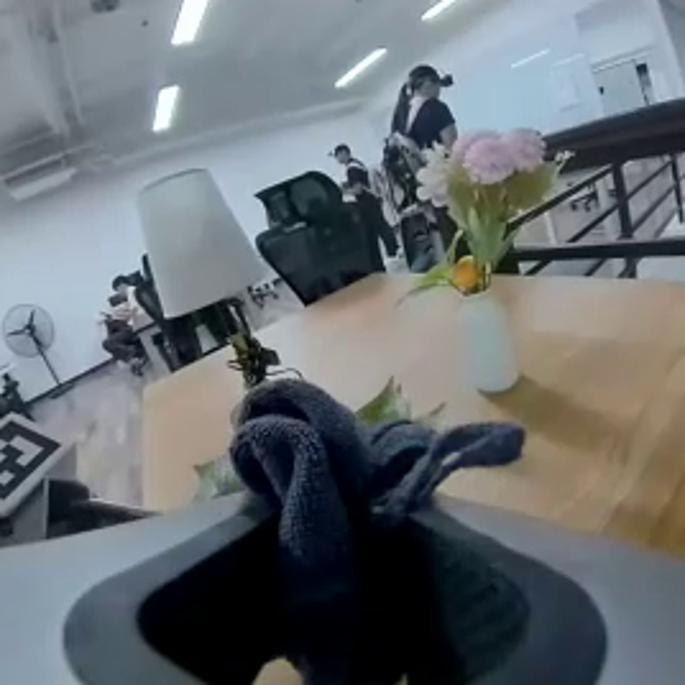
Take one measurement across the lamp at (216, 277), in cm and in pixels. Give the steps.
Physical size ≈ 13.7 cm
Edges: (160, 293), (261, 266)
Size in pixels = √((261 - 160)² + (293 - 266)²) = 105 px
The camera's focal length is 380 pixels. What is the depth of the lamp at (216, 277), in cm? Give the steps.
Depth = focal length · physical size / size in pixels = 380 · 13.7 / 105 = 49.6 cm
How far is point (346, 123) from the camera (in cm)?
568.6
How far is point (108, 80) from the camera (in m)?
3.73
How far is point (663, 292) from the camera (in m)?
0.49
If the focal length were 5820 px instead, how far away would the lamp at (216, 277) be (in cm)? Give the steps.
Depth = focal length · physical size / size in pixels = 5820 · 13.7 / 105 = 759.4 cm
